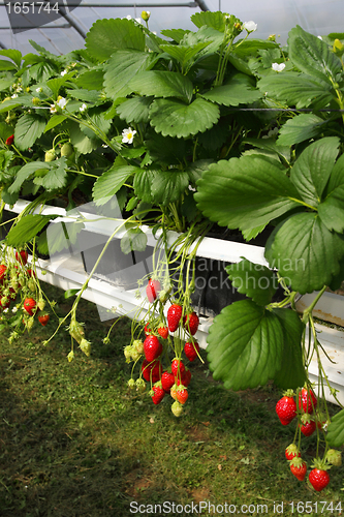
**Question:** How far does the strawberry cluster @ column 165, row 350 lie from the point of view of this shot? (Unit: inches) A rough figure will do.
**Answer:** It's 28 inches away.

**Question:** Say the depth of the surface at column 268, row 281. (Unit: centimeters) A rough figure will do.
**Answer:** It's roughly 56 centimeters from the lens.

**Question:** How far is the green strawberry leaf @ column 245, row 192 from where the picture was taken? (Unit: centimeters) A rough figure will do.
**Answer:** Somewhere near 55 centimeters.

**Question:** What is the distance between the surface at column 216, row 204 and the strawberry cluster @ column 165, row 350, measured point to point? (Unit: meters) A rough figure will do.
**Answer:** The distance is about 0.25 meters.

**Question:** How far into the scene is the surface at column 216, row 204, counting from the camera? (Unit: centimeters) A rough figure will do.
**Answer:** It's 55 centimeters away.

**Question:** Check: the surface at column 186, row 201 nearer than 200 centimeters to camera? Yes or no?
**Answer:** Yes.

